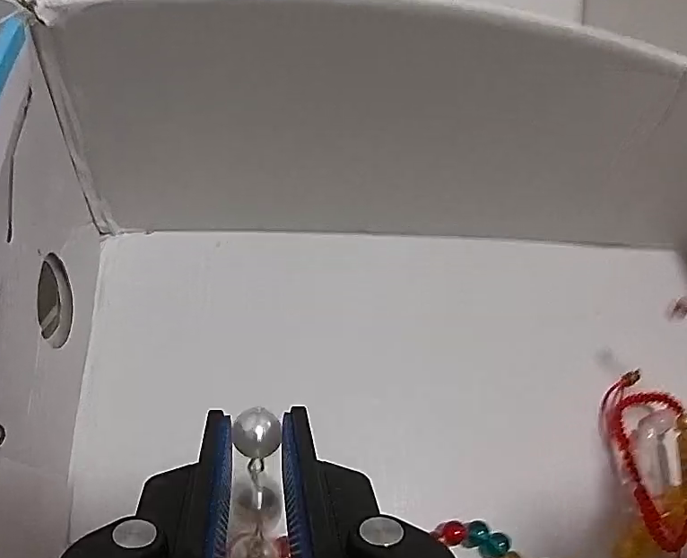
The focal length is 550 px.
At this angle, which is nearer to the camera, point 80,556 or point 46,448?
point 80,556

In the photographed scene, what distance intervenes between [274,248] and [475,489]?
132 mm

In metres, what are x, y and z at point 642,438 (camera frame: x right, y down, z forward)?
(0.140, 0.070, 0.219)

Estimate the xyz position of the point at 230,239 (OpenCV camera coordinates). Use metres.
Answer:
(-0.050, -0.018, 0.238)

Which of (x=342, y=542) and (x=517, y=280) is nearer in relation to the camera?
(x=342, y=542)

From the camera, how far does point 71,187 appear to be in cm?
18.6

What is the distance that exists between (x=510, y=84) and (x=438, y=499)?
0.505ft

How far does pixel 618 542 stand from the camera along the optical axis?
0.638 feet

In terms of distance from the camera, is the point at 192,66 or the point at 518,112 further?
the point at 518,112

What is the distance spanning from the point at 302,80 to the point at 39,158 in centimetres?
8.9

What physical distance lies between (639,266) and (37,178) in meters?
0.288

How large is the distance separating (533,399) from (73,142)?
0.210 m

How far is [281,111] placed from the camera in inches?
7.29

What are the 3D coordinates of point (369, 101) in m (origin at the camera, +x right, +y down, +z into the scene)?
(0.010, -0.062, 0.186)

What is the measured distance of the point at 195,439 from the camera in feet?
0.630

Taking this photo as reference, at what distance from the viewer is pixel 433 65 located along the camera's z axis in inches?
6.89

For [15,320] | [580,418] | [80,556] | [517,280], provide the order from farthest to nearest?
[517,280] → [580,418] → [15,320] → [80,556]

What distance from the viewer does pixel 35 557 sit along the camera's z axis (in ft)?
0.440

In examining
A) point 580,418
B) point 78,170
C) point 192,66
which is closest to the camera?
point 192,66

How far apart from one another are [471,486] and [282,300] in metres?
0.108

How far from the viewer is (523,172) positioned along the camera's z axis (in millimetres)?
224

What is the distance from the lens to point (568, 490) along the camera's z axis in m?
0.205

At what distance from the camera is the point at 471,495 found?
7.80 inches
